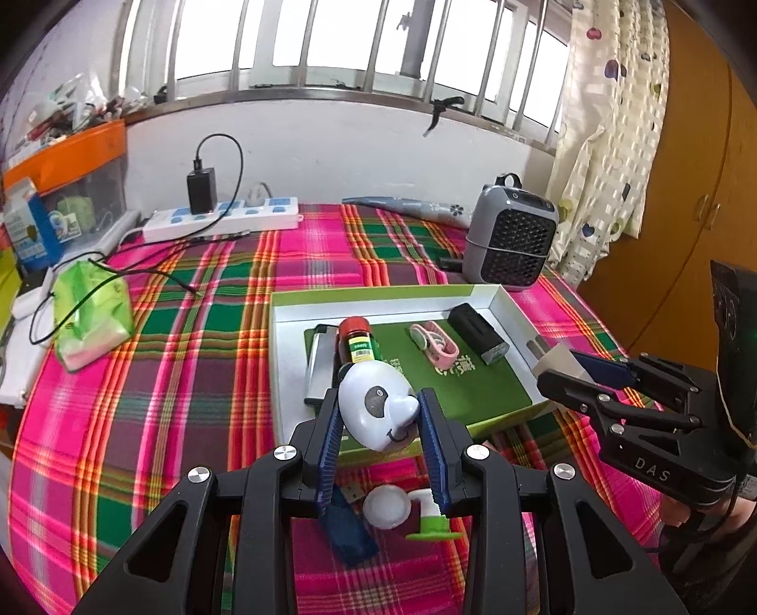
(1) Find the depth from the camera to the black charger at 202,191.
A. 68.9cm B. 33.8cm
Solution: B
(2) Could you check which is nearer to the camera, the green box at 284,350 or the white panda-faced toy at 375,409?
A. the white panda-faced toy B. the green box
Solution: A
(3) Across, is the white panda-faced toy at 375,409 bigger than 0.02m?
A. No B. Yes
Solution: B
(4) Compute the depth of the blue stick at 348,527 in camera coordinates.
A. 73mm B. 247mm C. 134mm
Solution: C
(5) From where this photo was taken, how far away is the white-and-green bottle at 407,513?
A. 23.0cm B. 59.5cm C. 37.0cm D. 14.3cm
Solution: D
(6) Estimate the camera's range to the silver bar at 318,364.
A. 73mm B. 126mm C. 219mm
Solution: C
